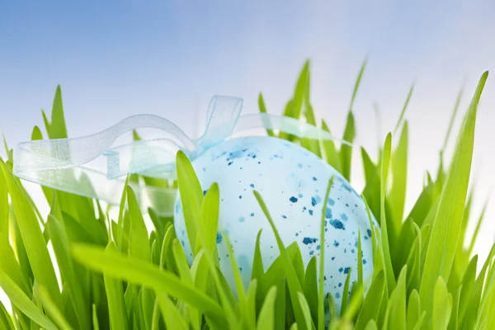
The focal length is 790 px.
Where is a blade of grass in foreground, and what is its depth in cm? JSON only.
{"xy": [449, 210], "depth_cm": 19.5}
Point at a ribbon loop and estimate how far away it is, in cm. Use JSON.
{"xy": [143, 153], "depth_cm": 24.7}
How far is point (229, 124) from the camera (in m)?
0.252
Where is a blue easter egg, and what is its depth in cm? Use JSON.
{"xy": [286, 208], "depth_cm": 21.5}
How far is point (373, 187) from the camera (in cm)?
27.2
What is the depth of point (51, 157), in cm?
23.2
